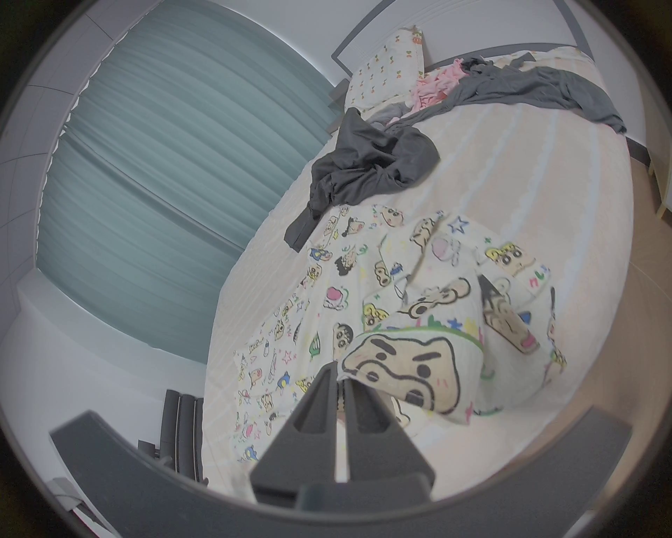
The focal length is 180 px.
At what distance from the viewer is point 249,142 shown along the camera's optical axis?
1180mm

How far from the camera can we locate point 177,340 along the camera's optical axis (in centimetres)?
161.1

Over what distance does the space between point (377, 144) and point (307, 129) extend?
56.75 inches

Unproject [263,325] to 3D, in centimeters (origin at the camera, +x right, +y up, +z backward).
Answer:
(-18.5, -14.3, -43.6)

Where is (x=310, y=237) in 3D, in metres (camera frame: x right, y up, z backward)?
(-0.067, 0.087, -0.486)

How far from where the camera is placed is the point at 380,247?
26.2cm

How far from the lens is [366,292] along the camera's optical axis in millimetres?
243

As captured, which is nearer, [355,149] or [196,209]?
[355,149]

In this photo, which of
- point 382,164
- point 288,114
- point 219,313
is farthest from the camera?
point 288,114

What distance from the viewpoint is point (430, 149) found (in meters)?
0.27

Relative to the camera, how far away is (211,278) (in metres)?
1.53

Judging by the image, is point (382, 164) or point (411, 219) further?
point (382, 164)

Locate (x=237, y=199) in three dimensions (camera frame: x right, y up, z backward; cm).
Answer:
(-81.7, 58.2, -134.3)

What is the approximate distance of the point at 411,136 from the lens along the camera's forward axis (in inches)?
11.61

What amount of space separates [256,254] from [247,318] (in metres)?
0.44

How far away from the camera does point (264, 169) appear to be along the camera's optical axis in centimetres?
132.6

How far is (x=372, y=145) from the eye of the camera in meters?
0.32

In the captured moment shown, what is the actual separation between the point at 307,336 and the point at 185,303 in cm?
193.5

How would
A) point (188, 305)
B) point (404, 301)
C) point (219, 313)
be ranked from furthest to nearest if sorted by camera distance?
1. point (188, 305)
2. point (219, 313)
3. point (404, 301)

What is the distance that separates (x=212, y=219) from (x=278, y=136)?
0.89 m

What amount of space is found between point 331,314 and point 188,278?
5.920 ft

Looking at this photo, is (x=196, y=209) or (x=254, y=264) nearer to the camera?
(x=254, y=264)

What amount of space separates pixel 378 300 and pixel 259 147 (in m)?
1.58
